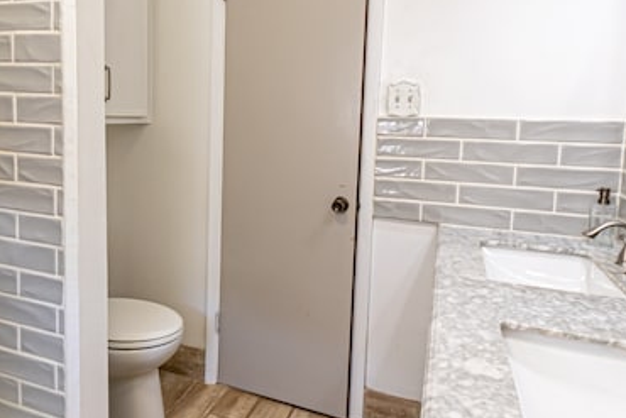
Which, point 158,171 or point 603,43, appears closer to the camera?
point 603,43

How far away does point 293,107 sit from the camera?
6.44ft

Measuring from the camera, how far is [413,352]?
6.69 ft

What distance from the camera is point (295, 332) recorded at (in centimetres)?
214

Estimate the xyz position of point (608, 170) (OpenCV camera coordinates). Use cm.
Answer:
(94, -14, 172)

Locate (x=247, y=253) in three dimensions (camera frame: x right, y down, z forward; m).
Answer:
(-0.30, 0.19, 2.14)

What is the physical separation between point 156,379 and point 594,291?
1504 mm

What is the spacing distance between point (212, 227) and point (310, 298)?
527mm

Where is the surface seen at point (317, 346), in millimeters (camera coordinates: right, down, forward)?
(0, 569, 2120)

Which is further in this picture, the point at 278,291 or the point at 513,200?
the point at 278,291

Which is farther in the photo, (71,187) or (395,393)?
(395,393)

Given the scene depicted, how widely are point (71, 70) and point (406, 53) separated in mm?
1211

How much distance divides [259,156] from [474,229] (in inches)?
34.2

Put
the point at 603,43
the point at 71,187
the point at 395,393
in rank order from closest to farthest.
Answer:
the point at 71,187, the point at 603,43, the point at 395,393

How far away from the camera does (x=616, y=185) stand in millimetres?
1718

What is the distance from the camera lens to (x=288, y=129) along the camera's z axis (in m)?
1.99

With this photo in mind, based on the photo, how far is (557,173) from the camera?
1.75 meters

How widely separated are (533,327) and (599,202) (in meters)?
0.89

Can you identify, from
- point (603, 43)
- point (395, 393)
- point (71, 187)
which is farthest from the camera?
point (395, 393)

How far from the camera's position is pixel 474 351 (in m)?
0.89

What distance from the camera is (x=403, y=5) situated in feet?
5.89

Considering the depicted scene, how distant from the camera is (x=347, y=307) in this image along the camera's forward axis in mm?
2050

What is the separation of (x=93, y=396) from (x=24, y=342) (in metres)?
0.24
